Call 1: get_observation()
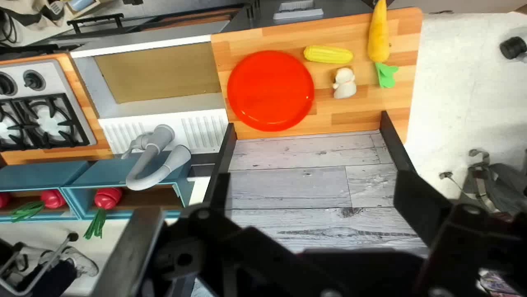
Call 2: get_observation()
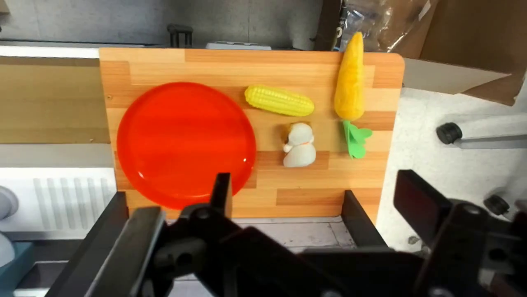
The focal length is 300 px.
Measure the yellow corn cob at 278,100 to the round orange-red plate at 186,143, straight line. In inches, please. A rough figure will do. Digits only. 6
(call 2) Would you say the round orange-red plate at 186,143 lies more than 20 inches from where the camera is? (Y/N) N
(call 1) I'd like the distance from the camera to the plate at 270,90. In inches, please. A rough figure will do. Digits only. 26
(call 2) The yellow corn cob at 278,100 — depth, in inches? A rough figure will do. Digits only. 15
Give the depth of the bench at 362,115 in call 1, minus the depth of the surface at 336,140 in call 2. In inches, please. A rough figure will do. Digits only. 9
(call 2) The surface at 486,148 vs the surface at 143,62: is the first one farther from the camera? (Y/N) Y
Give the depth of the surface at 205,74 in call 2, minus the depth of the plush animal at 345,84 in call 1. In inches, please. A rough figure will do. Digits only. -8
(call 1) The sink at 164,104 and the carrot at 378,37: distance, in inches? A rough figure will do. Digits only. 20
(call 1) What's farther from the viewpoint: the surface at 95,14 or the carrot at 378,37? surface at 95,14
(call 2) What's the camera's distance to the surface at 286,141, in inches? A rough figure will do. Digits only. 16
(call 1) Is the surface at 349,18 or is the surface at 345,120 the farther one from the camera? surface at 345,120
